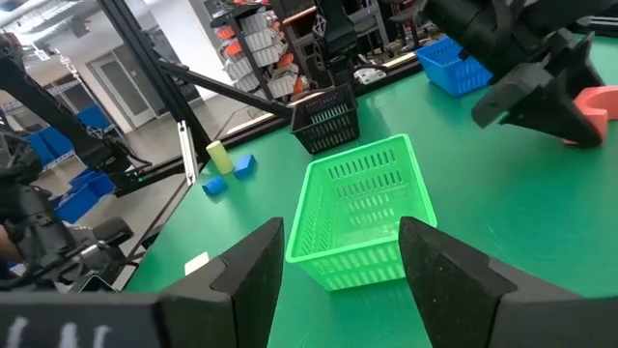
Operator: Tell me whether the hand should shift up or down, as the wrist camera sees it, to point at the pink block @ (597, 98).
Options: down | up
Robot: up
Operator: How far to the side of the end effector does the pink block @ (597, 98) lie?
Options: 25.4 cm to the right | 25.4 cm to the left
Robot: 25.4 cm to the right
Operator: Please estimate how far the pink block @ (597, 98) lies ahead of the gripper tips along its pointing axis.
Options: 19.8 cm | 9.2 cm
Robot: 19.8 cm
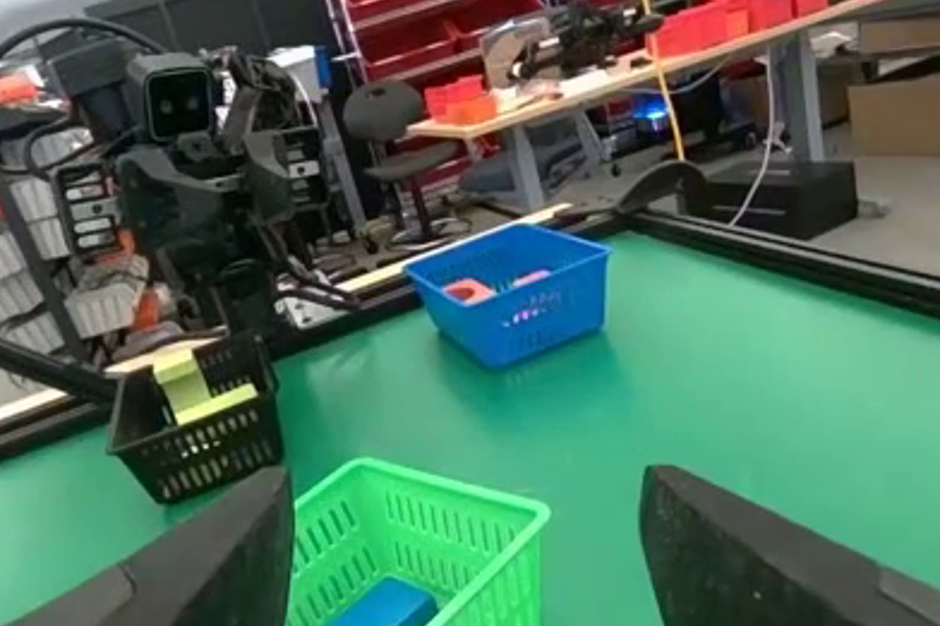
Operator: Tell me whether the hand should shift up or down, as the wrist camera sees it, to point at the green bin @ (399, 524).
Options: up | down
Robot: down
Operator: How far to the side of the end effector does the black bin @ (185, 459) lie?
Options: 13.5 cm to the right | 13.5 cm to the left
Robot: 13.5 cm to the left
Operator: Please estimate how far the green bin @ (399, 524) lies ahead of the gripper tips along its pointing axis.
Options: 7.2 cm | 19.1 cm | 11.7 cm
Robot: 19.1 cm
